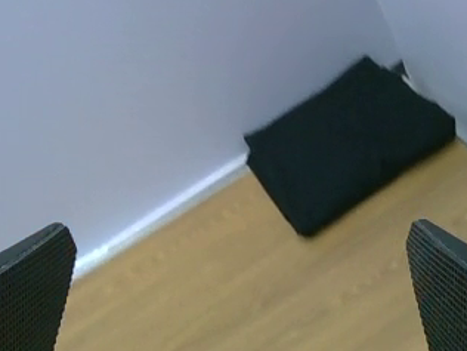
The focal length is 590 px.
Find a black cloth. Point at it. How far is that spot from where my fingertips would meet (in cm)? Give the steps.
Where the fingertips would meet: at (238, 234), depth ≈ 14.9 cm
Black cloth: at (359, 132), depth ≈ 76.3 cm
Ahead = object depth - fingertip depth = 76.3 - 14.9 = 61.4 cm
Right of the fingertips ≈ 13.7 cm
Down from the fingertips ≈ -5.3 cm
Total distance = √(ahead² + right² + down²) = √(61.4² + 13.7² + (-5.3)²) = 63.1 cm
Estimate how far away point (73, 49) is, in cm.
75.5
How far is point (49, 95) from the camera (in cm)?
77.4
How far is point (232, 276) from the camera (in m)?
0.727
